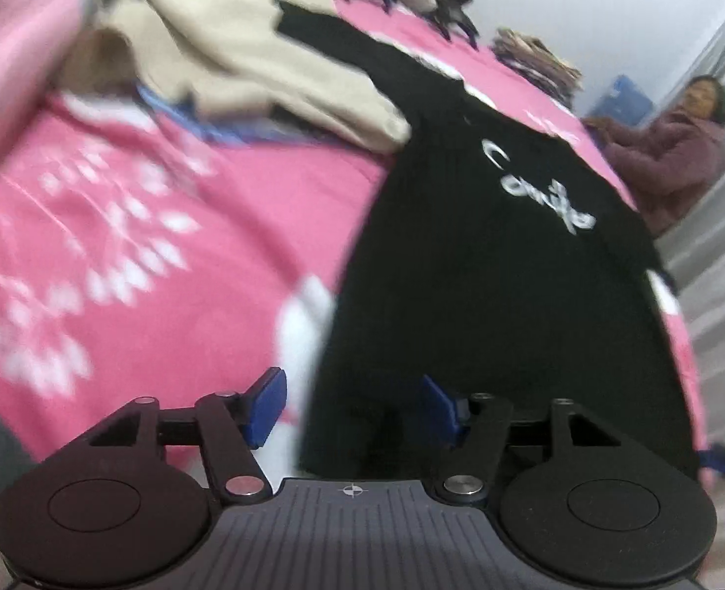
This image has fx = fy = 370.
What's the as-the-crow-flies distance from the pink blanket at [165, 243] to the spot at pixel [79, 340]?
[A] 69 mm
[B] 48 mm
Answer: A
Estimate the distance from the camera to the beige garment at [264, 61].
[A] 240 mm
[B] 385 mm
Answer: A
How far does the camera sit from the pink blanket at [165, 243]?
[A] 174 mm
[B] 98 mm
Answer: A
